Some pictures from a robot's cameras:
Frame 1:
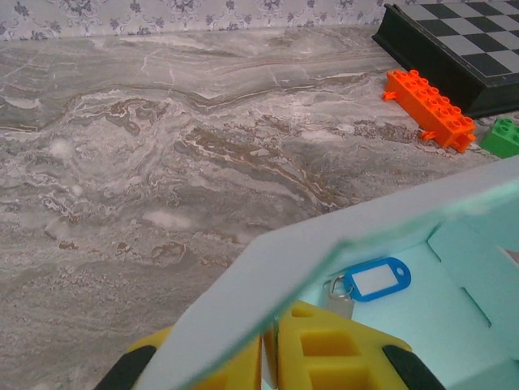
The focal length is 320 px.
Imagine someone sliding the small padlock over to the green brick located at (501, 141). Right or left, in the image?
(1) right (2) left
(1)
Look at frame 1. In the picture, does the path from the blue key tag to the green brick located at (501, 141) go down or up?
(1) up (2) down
(1)
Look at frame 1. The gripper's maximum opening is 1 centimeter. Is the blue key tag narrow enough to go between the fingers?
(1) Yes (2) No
(2)
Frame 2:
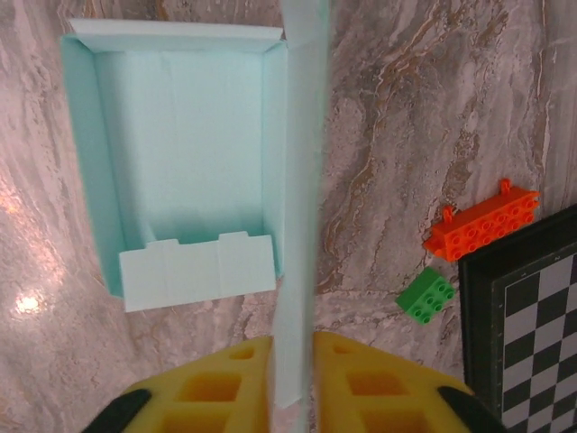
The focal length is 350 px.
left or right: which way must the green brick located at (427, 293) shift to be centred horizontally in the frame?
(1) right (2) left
(2)
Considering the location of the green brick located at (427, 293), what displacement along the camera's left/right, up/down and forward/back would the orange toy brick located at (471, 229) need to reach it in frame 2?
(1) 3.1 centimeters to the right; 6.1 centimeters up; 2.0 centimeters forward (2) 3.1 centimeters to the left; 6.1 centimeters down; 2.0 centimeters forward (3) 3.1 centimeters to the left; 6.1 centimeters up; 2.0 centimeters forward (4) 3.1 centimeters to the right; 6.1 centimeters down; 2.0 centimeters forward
(2)
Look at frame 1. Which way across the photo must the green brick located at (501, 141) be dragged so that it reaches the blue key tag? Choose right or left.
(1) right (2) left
(2)
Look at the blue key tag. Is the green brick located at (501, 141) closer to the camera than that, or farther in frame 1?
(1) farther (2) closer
(1)
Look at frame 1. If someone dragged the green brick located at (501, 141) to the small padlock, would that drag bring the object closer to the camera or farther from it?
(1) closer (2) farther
(1)
